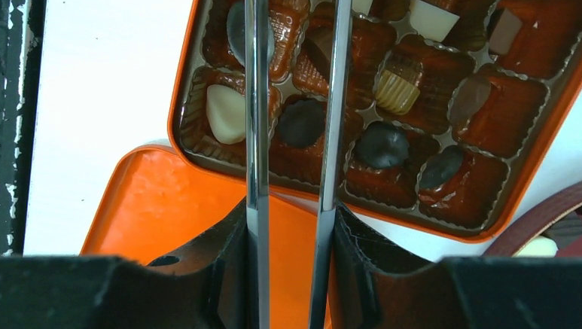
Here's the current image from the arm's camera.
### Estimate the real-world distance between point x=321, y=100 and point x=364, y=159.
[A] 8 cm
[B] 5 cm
B

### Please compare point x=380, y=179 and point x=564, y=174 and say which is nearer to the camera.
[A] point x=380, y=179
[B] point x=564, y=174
A

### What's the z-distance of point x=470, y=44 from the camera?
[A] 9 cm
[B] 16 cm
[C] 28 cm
B

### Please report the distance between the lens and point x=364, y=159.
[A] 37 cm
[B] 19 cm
B

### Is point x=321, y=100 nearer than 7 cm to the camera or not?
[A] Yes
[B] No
B

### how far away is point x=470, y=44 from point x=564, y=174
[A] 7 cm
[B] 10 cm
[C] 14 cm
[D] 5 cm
C

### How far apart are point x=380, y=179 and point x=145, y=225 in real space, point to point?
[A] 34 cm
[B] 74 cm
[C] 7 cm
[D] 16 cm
D

